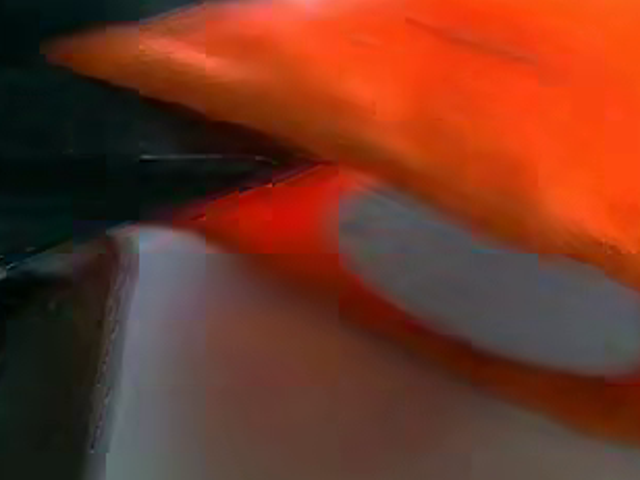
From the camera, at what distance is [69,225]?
2.52 inches

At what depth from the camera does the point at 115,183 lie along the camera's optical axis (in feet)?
0.207

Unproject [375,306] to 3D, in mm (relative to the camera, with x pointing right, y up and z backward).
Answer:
(7, -8, -107)

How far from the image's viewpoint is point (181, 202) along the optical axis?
0.066 metres

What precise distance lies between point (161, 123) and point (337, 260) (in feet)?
0.161

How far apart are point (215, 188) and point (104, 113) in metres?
0.010

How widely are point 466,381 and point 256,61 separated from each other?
0.177 feet

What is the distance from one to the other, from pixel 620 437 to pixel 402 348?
1.09 inches

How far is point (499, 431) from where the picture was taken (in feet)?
0.324

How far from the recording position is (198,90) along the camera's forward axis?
0.064m

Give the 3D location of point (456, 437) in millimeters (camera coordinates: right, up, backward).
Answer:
(16, -24, -99)

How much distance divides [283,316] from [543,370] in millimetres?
33

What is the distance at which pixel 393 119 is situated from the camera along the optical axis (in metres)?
0.064

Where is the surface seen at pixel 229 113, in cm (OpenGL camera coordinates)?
(-0.7, 1.0, -6.4)

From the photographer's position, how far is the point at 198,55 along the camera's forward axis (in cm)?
6.4

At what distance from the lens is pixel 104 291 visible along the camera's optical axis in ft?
0.275

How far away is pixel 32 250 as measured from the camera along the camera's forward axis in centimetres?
6.5
